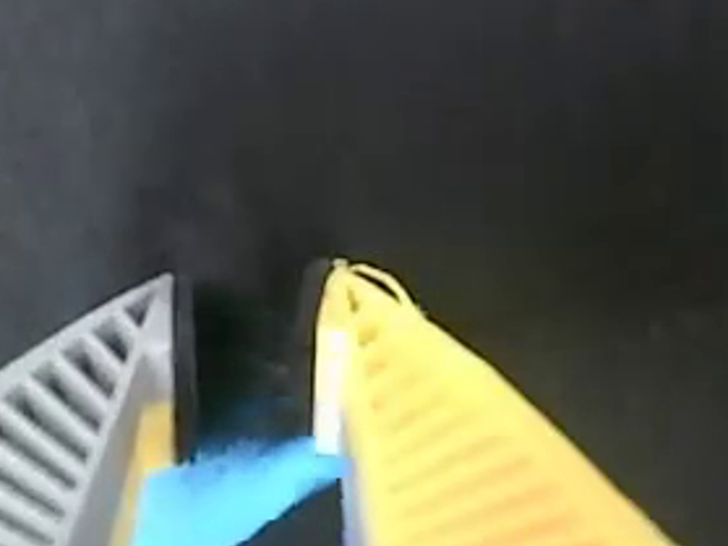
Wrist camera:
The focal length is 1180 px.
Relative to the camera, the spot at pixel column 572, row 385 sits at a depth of 0.148m.
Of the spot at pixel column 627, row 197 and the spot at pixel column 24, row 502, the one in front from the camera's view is the spot at pixel column 24, row 502.
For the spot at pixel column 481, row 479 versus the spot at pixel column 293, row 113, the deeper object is the spot at pixel column 293, row 113.
